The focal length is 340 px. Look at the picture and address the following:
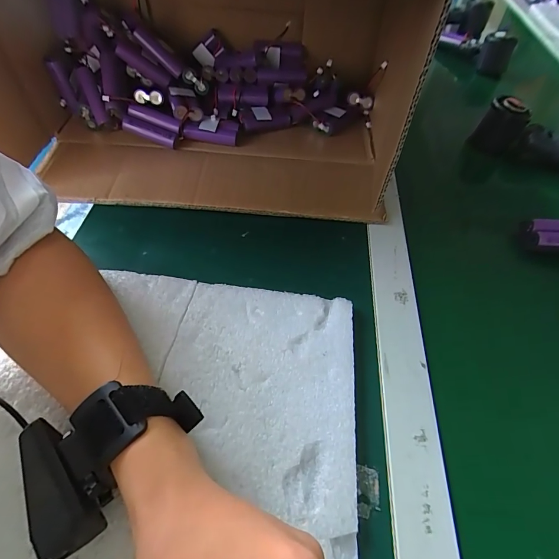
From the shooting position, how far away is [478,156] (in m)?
0.511

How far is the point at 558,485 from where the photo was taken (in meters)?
0.717

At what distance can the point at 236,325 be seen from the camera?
285 millimetres

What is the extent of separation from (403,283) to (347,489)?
0.626 ft

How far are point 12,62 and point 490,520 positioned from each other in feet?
3.773

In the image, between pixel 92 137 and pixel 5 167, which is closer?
pixel 5 167

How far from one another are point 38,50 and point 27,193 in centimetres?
27.6

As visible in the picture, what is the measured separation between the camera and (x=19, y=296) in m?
0.223

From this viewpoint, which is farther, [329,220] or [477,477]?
[477,477]

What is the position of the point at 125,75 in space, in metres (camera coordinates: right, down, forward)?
(-0.194, -0.257, 0.434)

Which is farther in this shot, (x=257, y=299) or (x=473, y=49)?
(x=473, y=49)

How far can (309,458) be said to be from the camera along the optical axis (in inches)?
9.24

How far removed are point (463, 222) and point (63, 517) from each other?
0.643 meters

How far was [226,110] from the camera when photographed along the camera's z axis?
452 millimetres

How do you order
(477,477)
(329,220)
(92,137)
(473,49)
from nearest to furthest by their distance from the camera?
(329,220)
(92,137)
(473,49)
(477,477)

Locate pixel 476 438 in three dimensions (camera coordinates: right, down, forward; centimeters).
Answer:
(48.1, 38.9, 84.2)

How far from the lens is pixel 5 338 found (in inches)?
8.97

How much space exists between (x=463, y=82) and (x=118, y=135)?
2.194 feet

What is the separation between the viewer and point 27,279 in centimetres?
22.9

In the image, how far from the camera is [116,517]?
0.209 meters

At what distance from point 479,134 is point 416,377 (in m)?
0.404

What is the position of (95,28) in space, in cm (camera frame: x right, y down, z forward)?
(-22.1, -30.2, 41.3)

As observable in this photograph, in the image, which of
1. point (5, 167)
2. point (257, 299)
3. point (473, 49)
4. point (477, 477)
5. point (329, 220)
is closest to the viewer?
point (5, 167)
